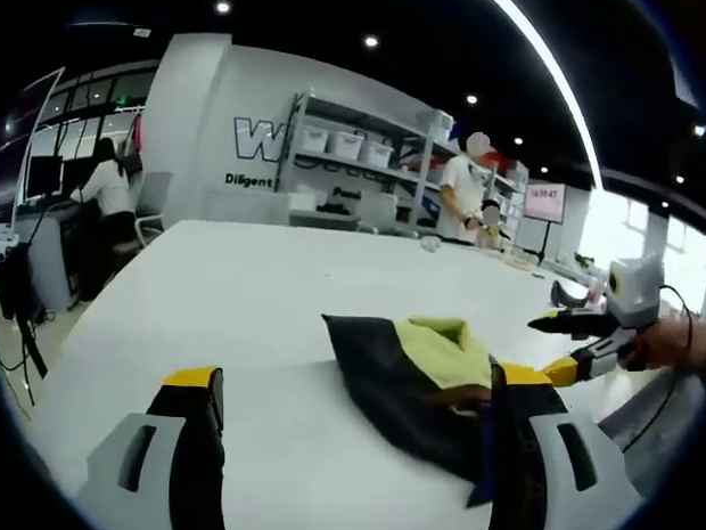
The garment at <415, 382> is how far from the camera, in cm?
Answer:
~22.0 cm
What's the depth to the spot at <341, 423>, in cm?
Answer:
~19.1 cm
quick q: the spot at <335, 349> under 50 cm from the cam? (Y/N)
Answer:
Y
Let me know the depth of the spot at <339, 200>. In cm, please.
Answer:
~292.4 cm
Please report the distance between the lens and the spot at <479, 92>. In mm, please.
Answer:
~2575 mm
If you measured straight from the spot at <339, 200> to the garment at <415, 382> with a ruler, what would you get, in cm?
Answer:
~286.6 cm
